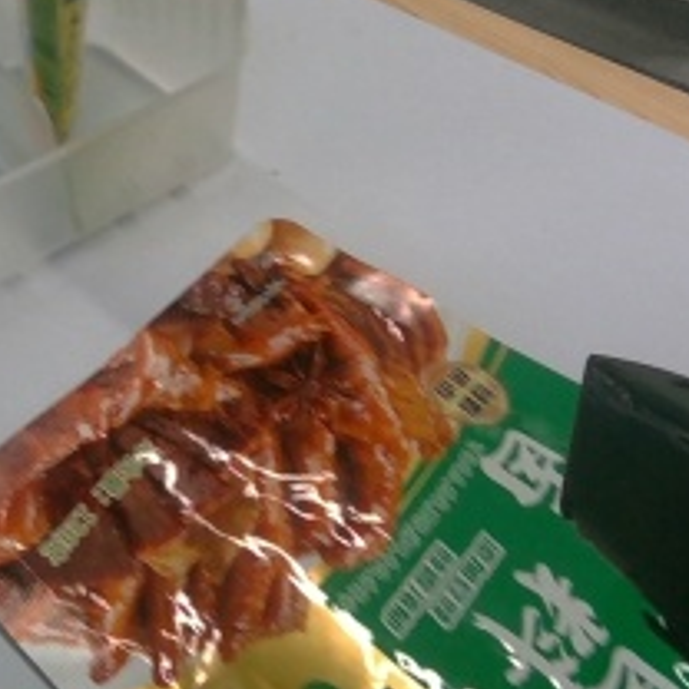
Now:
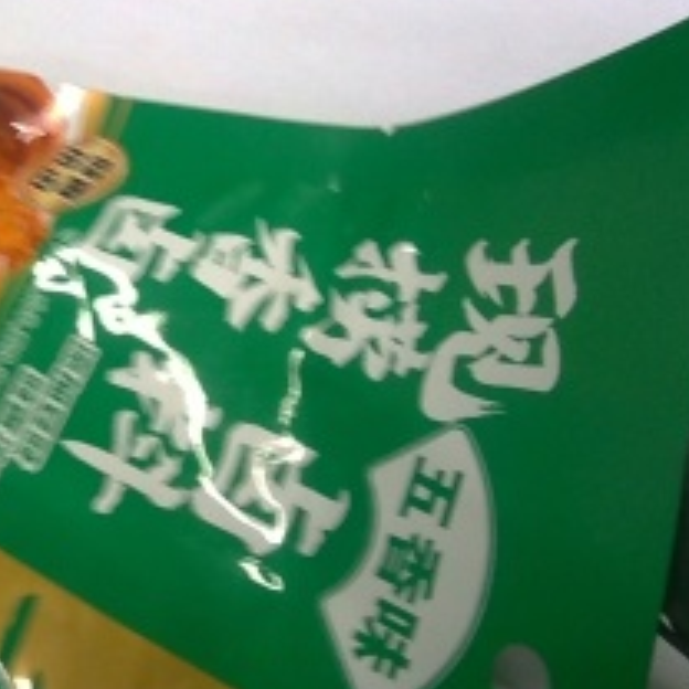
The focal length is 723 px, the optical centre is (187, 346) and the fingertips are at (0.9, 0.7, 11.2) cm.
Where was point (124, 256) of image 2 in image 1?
[523, 481]
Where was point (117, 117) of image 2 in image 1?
[494, 357]
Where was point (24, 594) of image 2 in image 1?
out of view
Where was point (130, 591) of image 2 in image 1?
out of view
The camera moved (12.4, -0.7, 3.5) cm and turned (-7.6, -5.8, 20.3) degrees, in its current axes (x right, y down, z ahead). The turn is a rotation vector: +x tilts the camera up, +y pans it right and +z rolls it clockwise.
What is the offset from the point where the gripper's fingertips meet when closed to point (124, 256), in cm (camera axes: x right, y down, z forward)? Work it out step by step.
In image 1: (523, 481)
Lens distortion: small
Without the rotation = (523, 481) rotated by (7.6, 5.8, -20.3) degrees = (624, 246)
Disparity in x = 624 − 124 = 500 px
Pixels from centre = 624 − 187 = 437 px
Depth = (focal length × move right − pixels from centre × move ahead) / disparity = (723 × 12.4 − 437 × 3.5) / 500 = (8965.2 − 1529.5) / 500 = 7435.7 / 500 = 14.9 cm
Right of the camera = (x − centre x) × depth / focal length = (124 − 187) × 14.9 / 723 = -1.3 cm
Down from the camera = (y − centre y) × depth / focal length = (256 − 346) × 14.9 / 723 = -1.9 cm
Offset = (right, down, depth) − fingertips = (-1.3, -1.9, 14.9) − (0.9, 0.7, 11.2) = (-2.2, -2.6, 3.7) cm
If I closed now, would that point be between the fingertips? no
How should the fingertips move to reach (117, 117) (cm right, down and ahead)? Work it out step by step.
In image 1: (494, 357)
Lens distortion: small
Without the rotation = (494, 357) rotated by (7.6, 5.8, -20.3) degrees = (555, 132)
Disparity in x = 555 − 117 = 438 px
Pixels from centre = 555 − 187 = 368 px
Depth = (focal length × move right − pixels from centre × move ahead) / disparity = (723 × 12.4 − 368 × 3.5) / 438 = (8965.2 − 1288) / 438 = 7677.2 / 438 = 17.5 cm
Right of the camera = (x − centre x) × depth / focal length = (117 − 187) × 17.5 / 723 = -1.7 cm
Down from the camera = (y − centre y) × depth / focal length = (117 − 346) × 17.5 / 723 = -5.5 cm
Offset = (right, down, depth) − fingertips = (-1.7, -5.5, 17.5) − (0.9, 0.7, 11.2) = (-2.6, -6.2, 6.3) cm
If I closed now, would that point be between the fingertips? no
